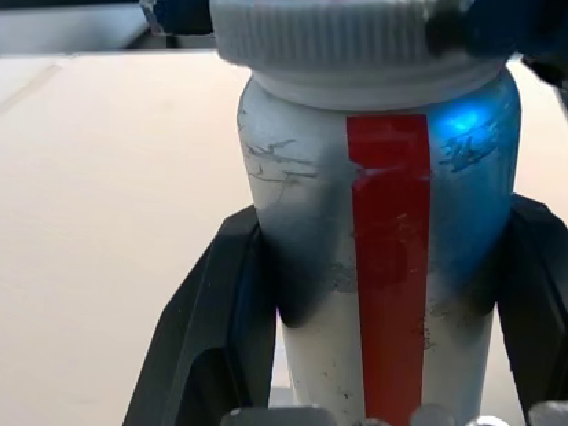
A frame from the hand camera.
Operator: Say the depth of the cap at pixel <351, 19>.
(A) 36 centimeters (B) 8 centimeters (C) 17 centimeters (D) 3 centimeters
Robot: B
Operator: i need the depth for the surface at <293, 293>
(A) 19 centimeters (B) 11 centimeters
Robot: B
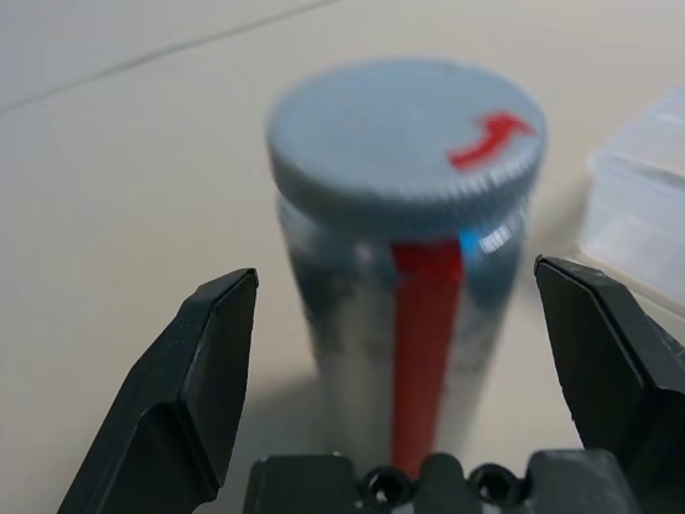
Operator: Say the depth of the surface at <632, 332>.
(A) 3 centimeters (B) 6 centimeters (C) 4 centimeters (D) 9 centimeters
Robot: D
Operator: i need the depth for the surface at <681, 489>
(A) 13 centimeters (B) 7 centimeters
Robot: B
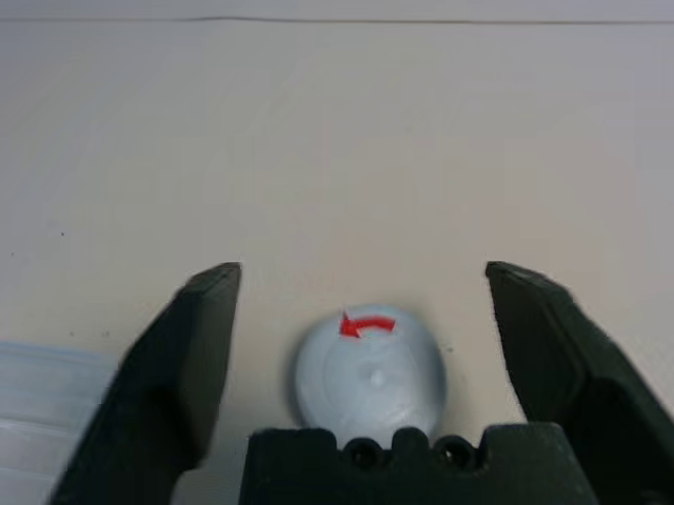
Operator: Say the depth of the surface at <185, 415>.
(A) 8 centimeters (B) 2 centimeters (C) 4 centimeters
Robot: A
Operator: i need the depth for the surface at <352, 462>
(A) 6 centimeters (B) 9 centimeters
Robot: A
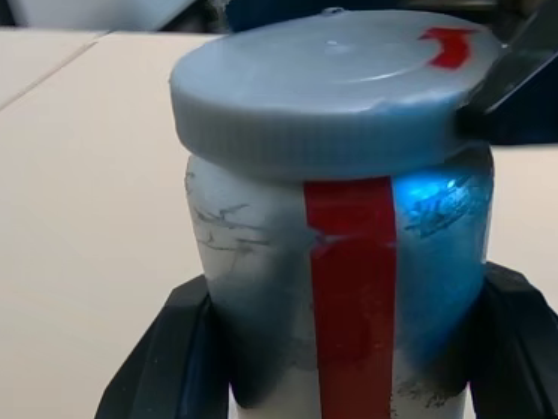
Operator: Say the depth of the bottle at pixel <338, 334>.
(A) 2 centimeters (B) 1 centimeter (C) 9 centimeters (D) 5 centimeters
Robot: C
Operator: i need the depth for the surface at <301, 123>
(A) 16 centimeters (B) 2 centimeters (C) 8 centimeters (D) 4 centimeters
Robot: C
